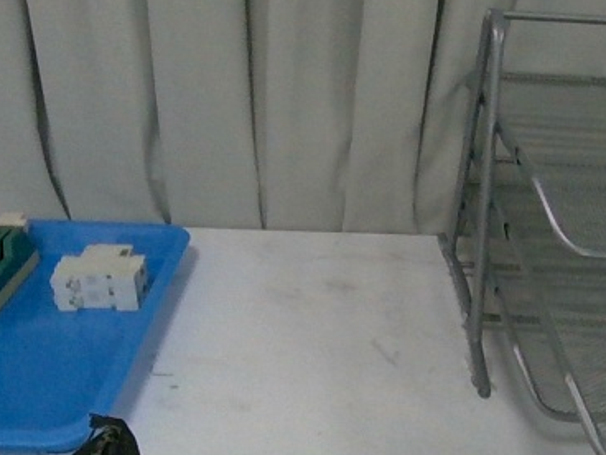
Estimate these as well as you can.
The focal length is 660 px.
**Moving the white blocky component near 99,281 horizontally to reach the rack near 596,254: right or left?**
right

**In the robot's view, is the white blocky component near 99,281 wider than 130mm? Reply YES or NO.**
NO

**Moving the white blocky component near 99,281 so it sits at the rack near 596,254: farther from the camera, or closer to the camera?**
closer

